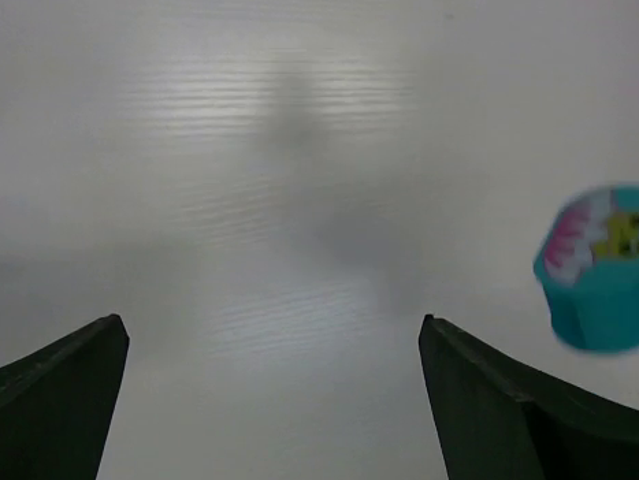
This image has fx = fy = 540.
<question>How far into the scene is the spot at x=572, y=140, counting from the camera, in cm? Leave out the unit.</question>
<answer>38.5</answer>
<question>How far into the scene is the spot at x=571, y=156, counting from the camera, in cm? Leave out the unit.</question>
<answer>38.8</answer>
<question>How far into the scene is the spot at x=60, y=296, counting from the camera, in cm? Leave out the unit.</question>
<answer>26.3</answer>
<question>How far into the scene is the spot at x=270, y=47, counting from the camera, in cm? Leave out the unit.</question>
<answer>28.2</answer>
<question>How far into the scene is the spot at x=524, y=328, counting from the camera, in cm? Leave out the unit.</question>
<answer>40.5</answer>
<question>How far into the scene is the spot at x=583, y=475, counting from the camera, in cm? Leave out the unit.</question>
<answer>6.8</answer>
